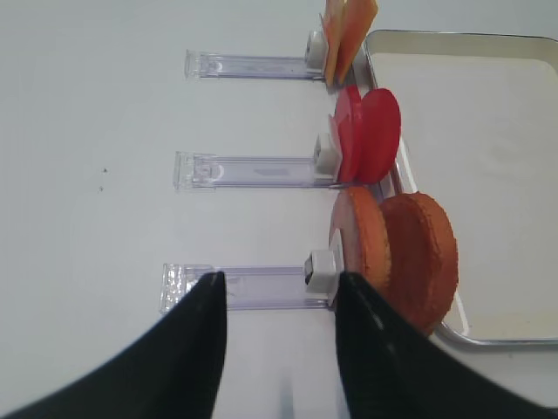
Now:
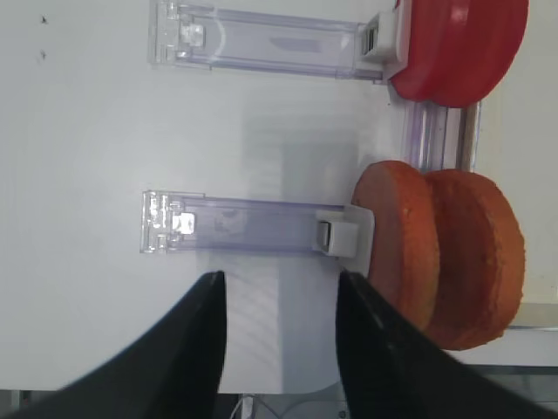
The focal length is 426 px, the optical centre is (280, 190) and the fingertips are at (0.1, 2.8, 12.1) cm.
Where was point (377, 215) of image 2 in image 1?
[342, 230]
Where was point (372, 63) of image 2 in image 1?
[325, 174]
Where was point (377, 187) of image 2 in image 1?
[339, 210]
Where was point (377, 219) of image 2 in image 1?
[342, 234]
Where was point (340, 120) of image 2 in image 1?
[310, 211]
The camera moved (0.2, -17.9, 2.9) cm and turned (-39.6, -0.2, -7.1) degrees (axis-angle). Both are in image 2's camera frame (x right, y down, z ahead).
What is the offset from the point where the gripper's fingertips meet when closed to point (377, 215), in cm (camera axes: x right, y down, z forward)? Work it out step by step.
Match in image 1: (342, 230)
Lens distortion: small
With the camera's turn undone = (342, 230) rotated by (39.6, 0.2, 7.1) degrees = (371, -89)
Parallax in y = -89 - 215 = -304 px
Pixels from centre = -89 - 190 = -279 px
Depth = (focal length · move down - pixels from centre · move ahead) / parallax = (426 · (-17.9) - (-279) · 2.9) / (-304) = (-7625.4 - (-809.1)) / (-304) = -6816.3 / (-304) = 22.4 cm
Right of the camera = (x - centre x) · depth / focal length = (377 - 280) · 22.4 / 426 = 5.1 cm
Down from the camera = (y - centre y) · depth / focal length = (215 - 190) · 22.4 / 426 = 1.3 cm
Offset = (right, down, depth) - fingertips = (5.1, 1.3, 22.4) - (0.1, 2.8, 12.1) = (5.0, -1.5, 10.3) cm
Would closing now pinch that exact spot? no
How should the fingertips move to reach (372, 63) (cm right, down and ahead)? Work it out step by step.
Match in image 1: (325, 174)
Lens distortion: small
With the camera's turn undone = (325, 174) rotated by (39.6, 0.2, 7.1) degrees = (367, -180)
Parallax in y = -180 - 63 = -243 px
Pixels from centre = -180 - 190 = -370 px
Depth = (focal length · move down - pixels from centre · move ahead) / parallax = (426 · (-17.9) - (-370) · 2.9) / (-243) = (-7625.4 - (-1073)) / (-243) = -6552.4 / (-243) = 27.0 cm
Right of the camera = (x - centre x) · depth / focal length = (372 - 280) · 27.0 / 426 = 5.8 cm
Down from the camera = (y - centre y) · depth / focal length = (63 - 190) · 27.0 / 426 = -8.0 cm
Offset = (right, down, depth) - fingertips = (5.8, -8.0, 27.0) - (0.1, 2.8, 12.1) = (5.7, -10.8, 14.9) cm
Would closing now pinch that exact spot? no
